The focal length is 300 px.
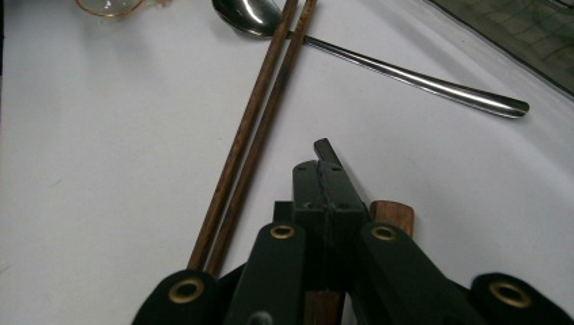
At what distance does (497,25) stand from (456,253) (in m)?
0.115

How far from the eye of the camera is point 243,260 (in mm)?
118

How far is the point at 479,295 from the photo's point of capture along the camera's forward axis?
0.052 m

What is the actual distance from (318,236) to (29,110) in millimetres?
212

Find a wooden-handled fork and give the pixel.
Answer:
(391, 215)

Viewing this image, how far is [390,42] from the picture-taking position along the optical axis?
16.5 centimetres

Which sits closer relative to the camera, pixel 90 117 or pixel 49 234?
pixel 49 234

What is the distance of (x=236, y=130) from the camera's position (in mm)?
151

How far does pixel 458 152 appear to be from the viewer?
12.6 cm

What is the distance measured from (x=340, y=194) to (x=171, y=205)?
0.293ft

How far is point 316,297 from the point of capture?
0.255ft

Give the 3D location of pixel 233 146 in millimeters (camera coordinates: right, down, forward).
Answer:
(-25, -7, 139)

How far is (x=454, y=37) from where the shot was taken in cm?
15.9

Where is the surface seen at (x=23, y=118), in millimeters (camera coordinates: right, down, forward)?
(-165, -28, 183)

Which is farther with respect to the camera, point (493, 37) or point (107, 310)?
point (493, 37)

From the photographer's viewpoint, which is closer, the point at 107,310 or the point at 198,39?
the point at 107,310

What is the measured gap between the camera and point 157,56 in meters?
0.193

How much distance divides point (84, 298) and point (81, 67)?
15.7cm
